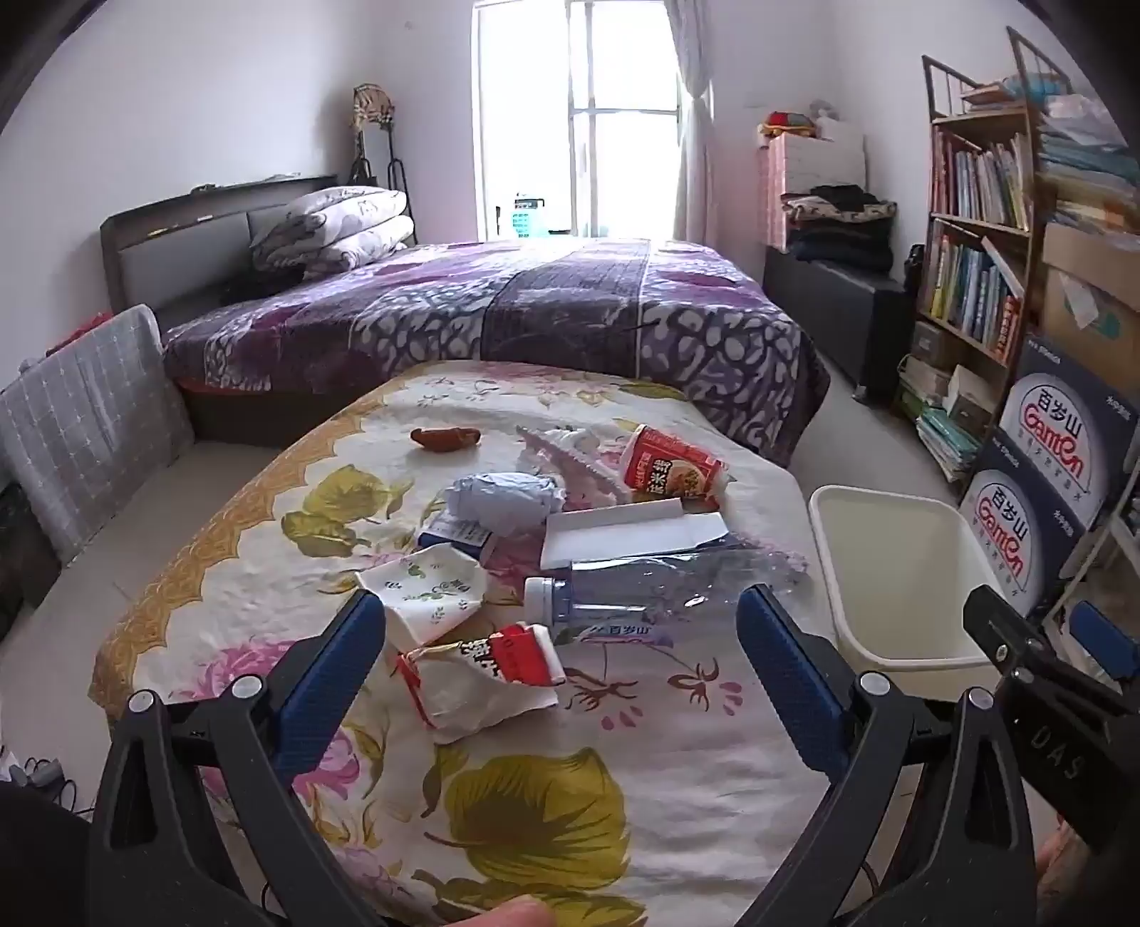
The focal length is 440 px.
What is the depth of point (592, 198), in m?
2.31
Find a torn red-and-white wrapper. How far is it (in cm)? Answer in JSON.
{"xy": [485, 678], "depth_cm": 20.7}
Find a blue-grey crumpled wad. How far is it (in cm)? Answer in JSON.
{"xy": [499, 496], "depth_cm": 32.8}
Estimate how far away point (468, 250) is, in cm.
158.8
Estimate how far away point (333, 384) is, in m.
0.81
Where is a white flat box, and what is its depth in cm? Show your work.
Location: (628, 532)
Opposite edges: (545, 542), (722, 518)
Size in pixels = √((722 − 545)² + (542 − 518)²) = 179 px
Actual size ≈ 13.3 cm
Depth = focal length × actual size / size in pixels = 440 × 13.3 / 179 = 32.7 cm
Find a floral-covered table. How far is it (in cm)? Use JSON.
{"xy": [642, 821], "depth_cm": 17.6}
